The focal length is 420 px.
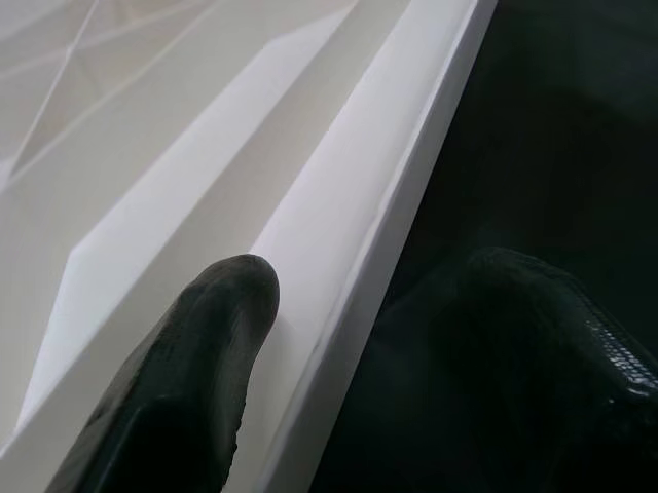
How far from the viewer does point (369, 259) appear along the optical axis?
0.10 m

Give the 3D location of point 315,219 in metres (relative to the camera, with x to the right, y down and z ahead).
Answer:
(-0.006, -0.009, 0.142)

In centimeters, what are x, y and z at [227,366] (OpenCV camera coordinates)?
(-1.6, 1.9, 6.5)

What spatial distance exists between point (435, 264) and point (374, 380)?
36 mm

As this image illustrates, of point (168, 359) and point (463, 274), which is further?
point (463, 274)

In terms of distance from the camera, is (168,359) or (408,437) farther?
(408,437)

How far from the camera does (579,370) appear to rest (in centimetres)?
6.2

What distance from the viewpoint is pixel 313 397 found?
8.4 centimetres

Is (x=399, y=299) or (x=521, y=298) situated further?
(x=399, y=299)

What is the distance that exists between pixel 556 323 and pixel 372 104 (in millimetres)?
126

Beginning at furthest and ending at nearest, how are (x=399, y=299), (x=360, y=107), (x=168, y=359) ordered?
1. (x=360, y=107)
2. (x=399, y=299)
3. (x=168, y=359)

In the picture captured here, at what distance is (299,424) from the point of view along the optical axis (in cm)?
8.0

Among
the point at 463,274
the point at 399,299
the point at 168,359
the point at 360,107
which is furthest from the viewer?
the point at 360,107

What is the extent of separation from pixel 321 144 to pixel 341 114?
0.02 metres

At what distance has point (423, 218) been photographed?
0.14 meters

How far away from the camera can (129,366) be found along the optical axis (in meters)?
0.06

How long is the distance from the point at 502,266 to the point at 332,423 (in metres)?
0.05

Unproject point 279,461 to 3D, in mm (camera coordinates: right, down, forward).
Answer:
(-9, 38, 74)

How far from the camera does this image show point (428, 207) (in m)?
0.14

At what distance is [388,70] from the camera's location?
0.18m

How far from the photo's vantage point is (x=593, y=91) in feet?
0.49

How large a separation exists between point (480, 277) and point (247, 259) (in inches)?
1.96

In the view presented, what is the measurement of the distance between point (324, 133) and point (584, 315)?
0.13 m
